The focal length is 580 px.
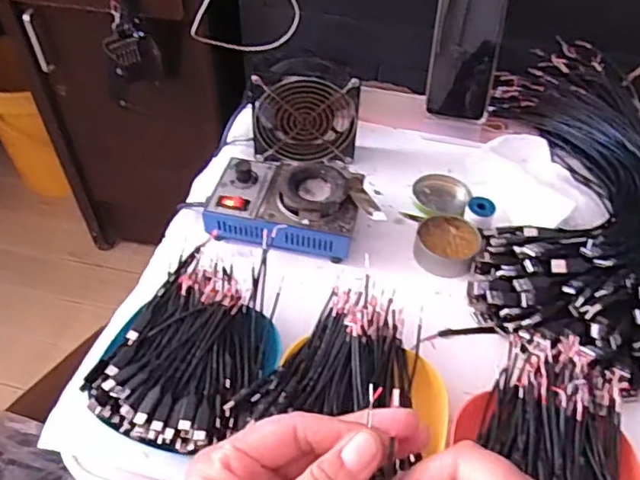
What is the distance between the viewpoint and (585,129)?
27.28 inches

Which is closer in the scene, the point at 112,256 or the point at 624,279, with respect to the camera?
the point at 624,279

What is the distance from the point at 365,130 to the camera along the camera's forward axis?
28.62 inches

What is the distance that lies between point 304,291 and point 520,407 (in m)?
0.221

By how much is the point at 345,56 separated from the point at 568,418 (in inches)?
21.49

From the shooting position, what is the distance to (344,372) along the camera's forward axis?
445 millimetres

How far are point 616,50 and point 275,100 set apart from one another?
1.385 ft

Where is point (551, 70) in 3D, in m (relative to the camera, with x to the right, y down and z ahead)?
(0.290, -0.213, 0.723)

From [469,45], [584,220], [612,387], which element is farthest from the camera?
[469,45]

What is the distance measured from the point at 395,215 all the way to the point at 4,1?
2.229 feet

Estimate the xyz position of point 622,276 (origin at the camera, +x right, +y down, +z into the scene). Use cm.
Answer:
(27.3, 3.3, 51.8)

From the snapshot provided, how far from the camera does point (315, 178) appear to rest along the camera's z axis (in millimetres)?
585

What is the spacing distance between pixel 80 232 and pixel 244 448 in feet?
3.757

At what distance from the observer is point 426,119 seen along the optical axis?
746 millimetres

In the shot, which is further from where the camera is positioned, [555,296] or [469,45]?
[469,45]

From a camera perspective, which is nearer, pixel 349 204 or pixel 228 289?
pixel 228 289

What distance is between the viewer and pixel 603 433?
0.429 metres

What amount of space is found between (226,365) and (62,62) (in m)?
0.718

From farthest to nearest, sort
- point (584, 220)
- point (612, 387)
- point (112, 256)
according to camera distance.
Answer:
1. point (112, 256)
2. point (584, 220)
3. point (612, 387)

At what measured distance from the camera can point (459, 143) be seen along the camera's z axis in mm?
704

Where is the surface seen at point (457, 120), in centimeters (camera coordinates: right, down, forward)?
(17.5, -15.2, 73.3)

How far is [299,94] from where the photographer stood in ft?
2.052

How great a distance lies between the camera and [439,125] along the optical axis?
29.04 inches
